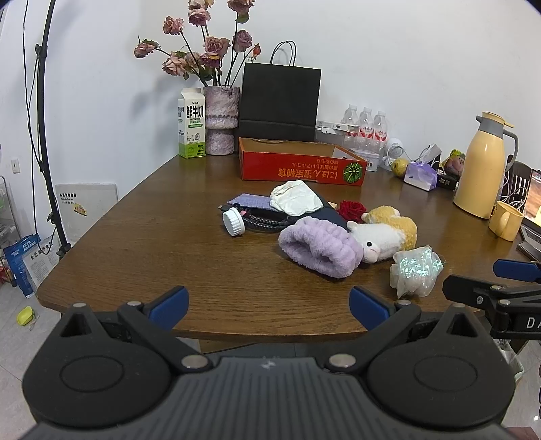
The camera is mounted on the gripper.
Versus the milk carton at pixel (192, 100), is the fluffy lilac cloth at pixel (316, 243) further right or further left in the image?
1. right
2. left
1
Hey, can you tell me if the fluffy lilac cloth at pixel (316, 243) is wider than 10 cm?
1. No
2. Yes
1
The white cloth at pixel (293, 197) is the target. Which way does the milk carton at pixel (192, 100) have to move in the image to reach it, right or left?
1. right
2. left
1
